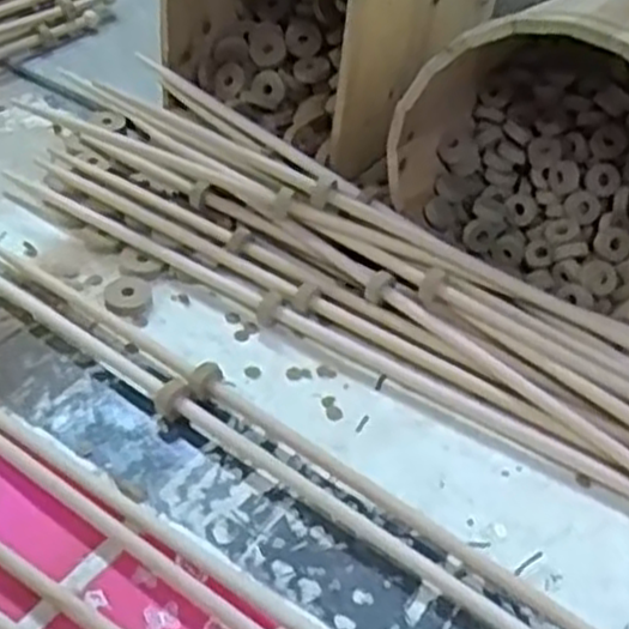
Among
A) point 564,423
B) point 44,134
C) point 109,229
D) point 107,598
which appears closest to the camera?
point 107,598

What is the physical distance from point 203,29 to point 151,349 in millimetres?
342

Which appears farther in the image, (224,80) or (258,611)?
(224,80)

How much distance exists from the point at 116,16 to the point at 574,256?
59.9cm

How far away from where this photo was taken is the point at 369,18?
65.3 cm

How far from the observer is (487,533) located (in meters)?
0.53

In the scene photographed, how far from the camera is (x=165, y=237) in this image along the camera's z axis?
2.241 ft

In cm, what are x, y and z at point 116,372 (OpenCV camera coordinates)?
(-13.6, 4.0, 59.8)

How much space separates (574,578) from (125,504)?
0.27 metres

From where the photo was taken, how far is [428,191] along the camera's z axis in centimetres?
68.1

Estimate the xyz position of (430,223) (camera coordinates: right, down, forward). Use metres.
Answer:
(0.090, -0.071, 0.680)

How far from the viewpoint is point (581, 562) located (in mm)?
518

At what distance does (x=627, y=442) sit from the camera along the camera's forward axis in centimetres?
57.6

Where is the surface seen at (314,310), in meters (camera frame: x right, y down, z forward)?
(0.000, -0.003, 0.635)

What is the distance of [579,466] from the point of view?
0.57 metres

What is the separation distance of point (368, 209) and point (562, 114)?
18.1cm

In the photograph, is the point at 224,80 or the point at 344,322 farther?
the point at 224,80

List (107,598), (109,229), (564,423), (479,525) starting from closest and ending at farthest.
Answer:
1. (107,598)
2. (479,525)
3. (564,423)
4. (109,229)

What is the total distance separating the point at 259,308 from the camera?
641mm

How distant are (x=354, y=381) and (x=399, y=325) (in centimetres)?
5.3

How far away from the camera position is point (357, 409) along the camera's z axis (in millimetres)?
593

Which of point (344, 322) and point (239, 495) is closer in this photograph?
point (239, 495)

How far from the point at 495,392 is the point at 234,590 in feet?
0.75
